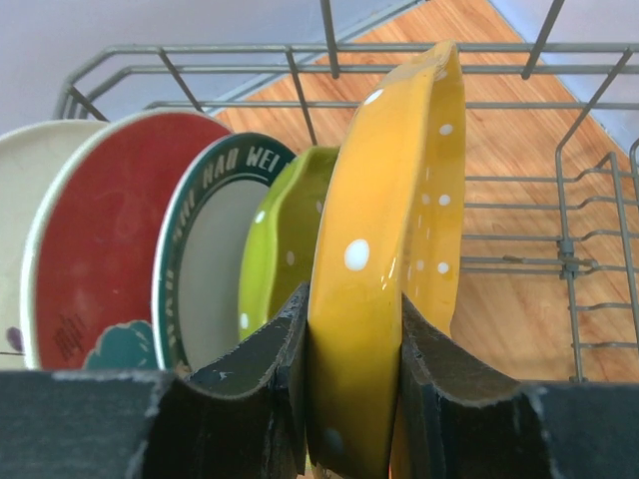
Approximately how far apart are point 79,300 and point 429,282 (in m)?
0.164

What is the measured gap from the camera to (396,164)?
10.0 cm

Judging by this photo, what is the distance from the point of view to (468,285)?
0.374 metres

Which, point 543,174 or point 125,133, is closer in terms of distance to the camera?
point 125,133

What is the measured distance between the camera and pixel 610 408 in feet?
0.103

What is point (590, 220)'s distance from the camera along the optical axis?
372mm

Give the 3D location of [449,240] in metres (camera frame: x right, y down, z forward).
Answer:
(0.070, 0.001, 0.225)

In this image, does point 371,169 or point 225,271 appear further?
point 225,271

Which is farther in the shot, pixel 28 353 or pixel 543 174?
pixel 543 174

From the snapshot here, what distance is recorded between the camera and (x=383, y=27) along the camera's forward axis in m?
0.477

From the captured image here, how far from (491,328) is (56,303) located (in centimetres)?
31.5

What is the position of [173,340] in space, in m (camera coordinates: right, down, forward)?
(-0.065, 0.045, 0.198)

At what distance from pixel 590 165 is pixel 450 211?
0.858 ft

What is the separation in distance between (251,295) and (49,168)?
0.483 ft

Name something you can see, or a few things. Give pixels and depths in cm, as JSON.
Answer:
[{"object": "patterned-rim plate", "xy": [208, 239], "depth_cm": 23.1}, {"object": "scalloped green plate", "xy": [278, 239], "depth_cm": 19.5}, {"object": "scalloped yellow plate", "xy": [382, 250], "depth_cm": 9.6}, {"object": "red-faced plate", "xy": [93, 230], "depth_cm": 20.3}]

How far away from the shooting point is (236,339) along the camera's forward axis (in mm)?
229

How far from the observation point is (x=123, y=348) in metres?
0.221

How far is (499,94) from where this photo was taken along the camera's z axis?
426mm
